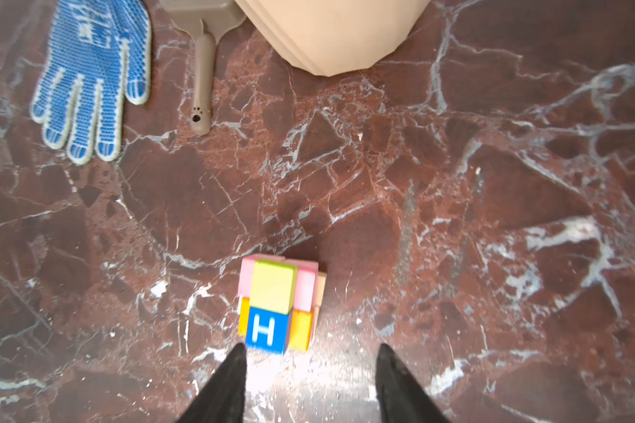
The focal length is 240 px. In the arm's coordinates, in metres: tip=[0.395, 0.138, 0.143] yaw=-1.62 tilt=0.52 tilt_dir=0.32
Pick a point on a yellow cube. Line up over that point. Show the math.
Yellow cube: pixel (273, 283)
Going straight down, the gripper lands at: (335, 276)
Error right in the image: about -0.039 m
Error up in the image: about 0.006 m (measured parallel to the ground, though from here the point appears below the landing spot)
Image right, in the arm's axes = (cos(yaw), sin(yaw)) = (cos(-1.62), sin(-1.62)) = (-0.049, -0.999)
Image up, in the arm's axes = (-sin(yaw), cos(yaw)) = (0.999, -0.049)
Move = error right * image right + error up * image up = -0.039 * (-0.049, -0.999) + 0.006 * (0.999, -0.049) = (0.008, 0.039) m
New position = tip + move = (0.395, 0.138) + (0.008, 0.039) = (0.403, 0.177) m
Length of the move = sqrt(0.008^2 + 0.039^2) = 0.040 m
Lined up before the move (within 0.02 m)? 0.040 >= 0.02, so no
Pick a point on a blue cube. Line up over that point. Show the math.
Blue cube: pixel (268, 324)
Going straight down, the gripper lands at: (335, 276)
Error right in the image: about -0.043 m
Error up in the image: about -0.021 m
Image right, in the arm's axes = (cos(yaw), sin(yaw)) = (cos(-1.62), sin(-1.62)) = (-0.049, -0.999)
Image up, in the arm's axes = (-sin(yaw), cos(yaw)) = (0.999, -0.049)
Move = error right * image right + error up * image up = -0.043 * (-0.049, -0.999) + (-0.021) * (0.999, -0.049) = (-0.019, 0.044) m
New position = tip + move = (0.395, 0.138) + (-0.019, 0.044) = (0.376, 0.182) m
Length of the move = sqrt((-0.019)^2 + 0.044^2) = 0.048 m
Lined up before the move (within 0.02 m)? 0.048 >= 0.02, so no
